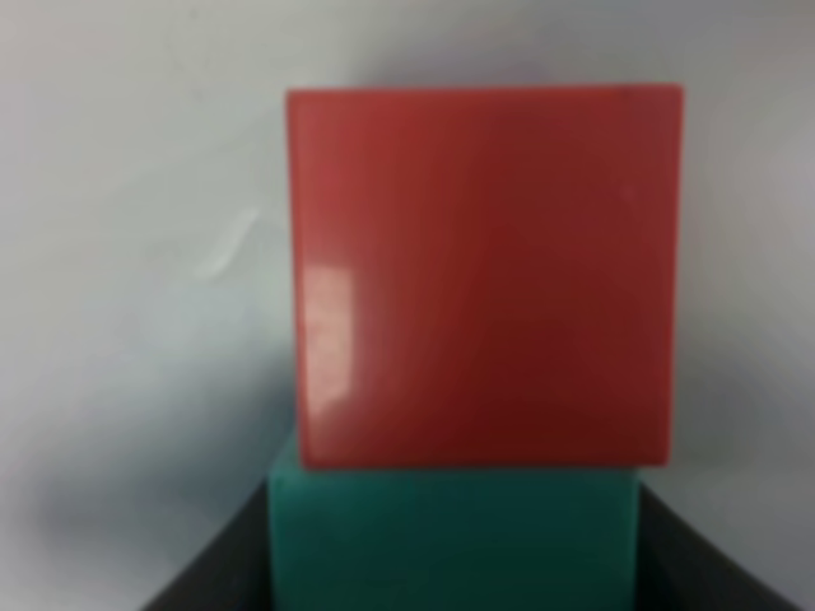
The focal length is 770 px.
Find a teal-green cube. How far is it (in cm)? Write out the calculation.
Location: (452, 541)
Endpoints: (269, 525), (637, 525)
Apparent size = 637 − 269 = 368 px
Physical size ≈ 4.5 cm
Depth = focal length × physical size ÷ apparent size = 770 × 4.5 ÷ 368 = 9.4 cm
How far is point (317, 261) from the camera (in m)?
0.087
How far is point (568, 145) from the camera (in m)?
0.083
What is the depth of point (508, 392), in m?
0.089
